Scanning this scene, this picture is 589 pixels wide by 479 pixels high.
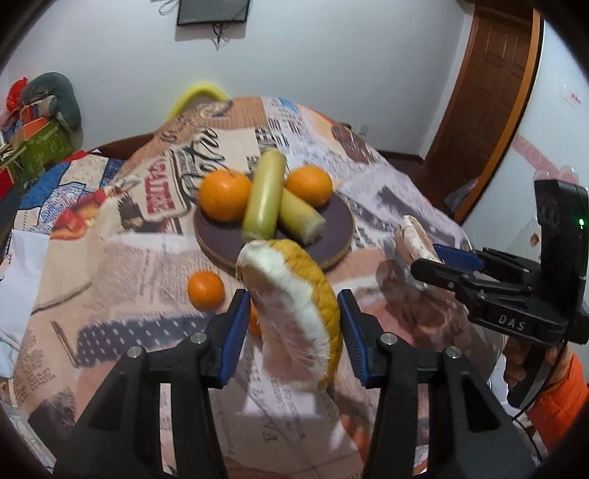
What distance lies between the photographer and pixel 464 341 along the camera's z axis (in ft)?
0.582

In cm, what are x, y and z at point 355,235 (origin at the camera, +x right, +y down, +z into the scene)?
(7.6, -0.3, 28.3)

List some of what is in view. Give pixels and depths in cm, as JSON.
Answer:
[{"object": "dark plate", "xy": [331, 236], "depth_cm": 26.2}]

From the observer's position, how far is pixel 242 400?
129mm

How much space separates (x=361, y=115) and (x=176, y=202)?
5.695 feet

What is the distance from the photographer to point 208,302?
17.3 centimetres

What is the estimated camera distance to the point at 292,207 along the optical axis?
250 millimetres

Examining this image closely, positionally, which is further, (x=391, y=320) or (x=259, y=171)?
(x=259, y=171)

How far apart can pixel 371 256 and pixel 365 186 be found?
0.161m

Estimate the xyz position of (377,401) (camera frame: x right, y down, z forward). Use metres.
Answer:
(0.065, 0.130, 0.136)

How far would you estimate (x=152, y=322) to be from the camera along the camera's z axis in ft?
0.506

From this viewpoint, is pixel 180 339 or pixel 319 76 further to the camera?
pixel 319 76

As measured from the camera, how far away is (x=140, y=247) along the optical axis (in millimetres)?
204

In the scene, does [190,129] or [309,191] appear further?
[190,129]

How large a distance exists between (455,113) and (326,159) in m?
2.016

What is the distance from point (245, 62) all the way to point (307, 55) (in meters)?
0.401

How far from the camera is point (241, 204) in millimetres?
244

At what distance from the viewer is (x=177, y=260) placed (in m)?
0.210
